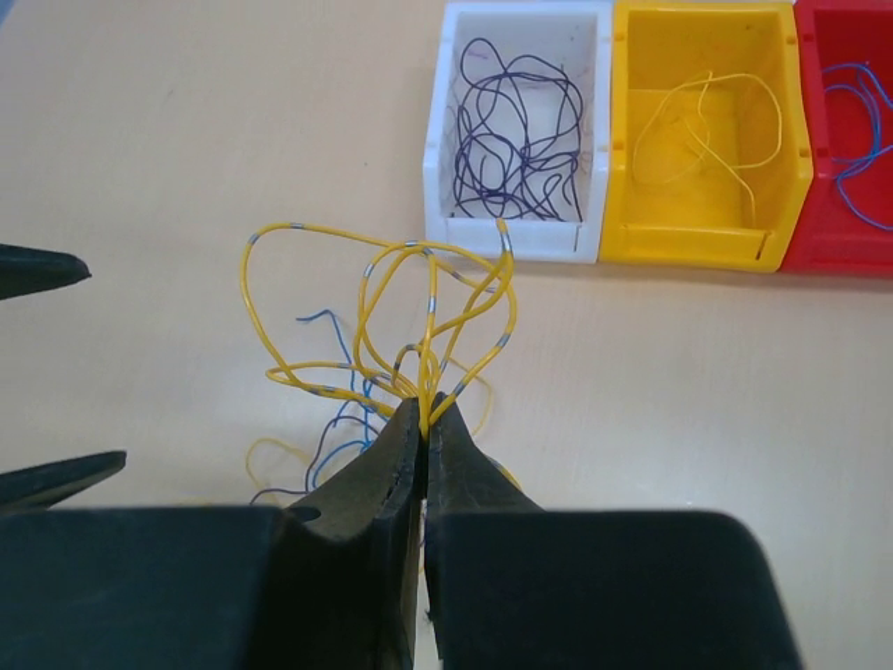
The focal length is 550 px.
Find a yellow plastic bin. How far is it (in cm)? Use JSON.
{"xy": [708, 184], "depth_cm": 42.0}
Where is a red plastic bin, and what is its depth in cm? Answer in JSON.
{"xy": [842, 31], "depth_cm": 37.6}
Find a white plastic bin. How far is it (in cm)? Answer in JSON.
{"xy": [568, 34], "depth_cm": 40.5}
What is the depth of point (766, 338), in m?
0.39
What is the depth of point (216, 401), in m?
0.41
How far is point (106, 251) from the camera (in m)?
0.46
